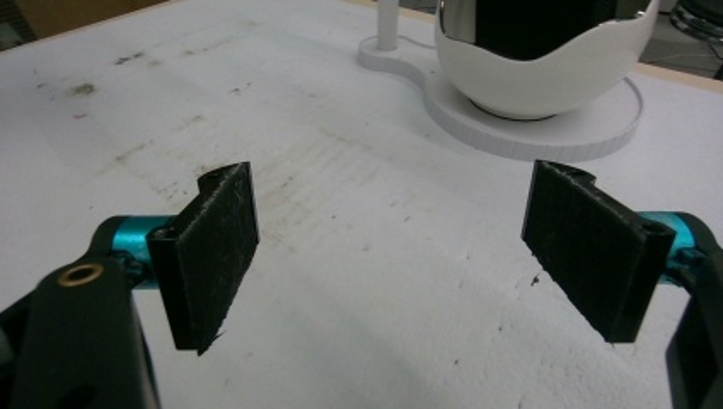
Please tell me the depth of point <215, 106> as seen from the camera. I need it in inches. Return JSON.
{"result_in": 13.0}
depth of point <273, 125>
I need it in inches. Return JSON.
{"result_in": 11.9}
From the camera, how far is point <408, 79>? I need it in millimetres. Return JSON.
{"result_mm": 344}
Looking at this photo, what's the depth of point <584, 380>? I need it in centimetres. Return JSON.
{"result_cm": 15.7}
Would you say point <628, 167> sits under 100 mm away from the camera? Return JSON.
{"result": false}
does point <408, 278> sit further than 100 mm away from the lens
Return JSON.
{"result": true}
